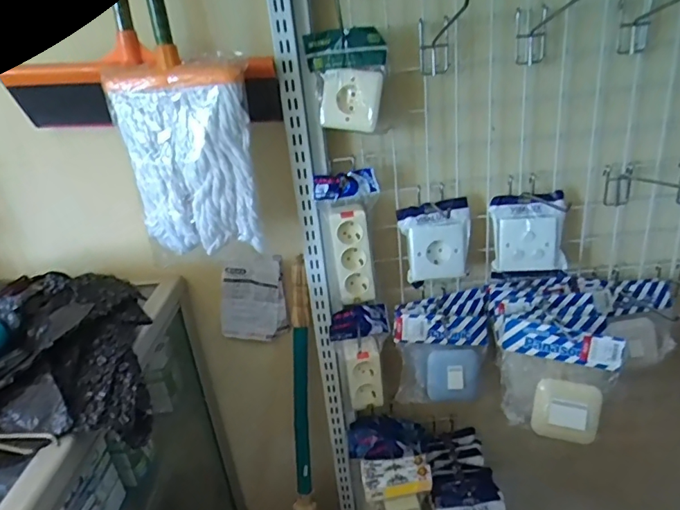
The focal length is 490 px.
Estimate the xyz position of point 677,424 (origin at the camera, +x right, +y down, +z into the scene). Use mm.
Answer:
(733, 367, 1064)

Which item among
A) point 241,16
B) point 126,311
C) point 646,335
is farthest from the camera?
point 646,335

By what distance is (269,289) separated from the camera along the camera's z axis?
2.895 ft

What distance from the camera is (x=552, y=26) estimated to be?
0.752m

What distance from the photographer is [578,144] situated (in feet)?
2.636

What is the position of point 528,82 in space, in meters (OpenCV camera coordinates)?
(0.288, -0.264, 0.750)

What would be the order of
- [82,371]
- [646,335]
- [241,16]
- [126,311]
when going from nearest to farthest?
[82,371] < [126,311] < [241,16] < [646,335]

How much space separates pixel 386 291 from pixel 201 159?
1.294 ft

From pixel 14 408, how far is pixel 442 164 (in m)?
0.666

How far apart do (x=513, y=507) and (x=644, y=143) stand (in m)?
0.895

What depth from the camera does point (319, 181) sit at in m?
0.744

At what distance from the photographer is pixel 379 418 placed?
0.941m

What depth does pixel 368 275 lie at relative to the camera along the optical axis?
79.6 cm

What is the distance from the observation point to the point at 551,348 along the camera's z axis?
66.4 cm

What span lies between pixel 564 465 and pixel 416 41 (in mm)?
1017

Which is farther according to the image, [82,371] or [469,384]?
[469,384]

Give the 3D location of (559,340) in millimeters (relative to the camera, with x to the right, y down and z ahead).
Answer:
(295, 115, 660)

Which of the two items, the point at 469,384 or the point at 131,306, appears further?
the point at 469,384

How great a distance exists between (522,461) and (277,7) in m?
1.098

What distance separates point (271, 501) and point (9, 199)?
0.840 meters

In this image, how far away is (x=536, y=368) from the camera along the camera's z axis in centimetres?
67.1

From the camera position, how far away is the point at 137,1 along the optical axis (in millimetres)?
639
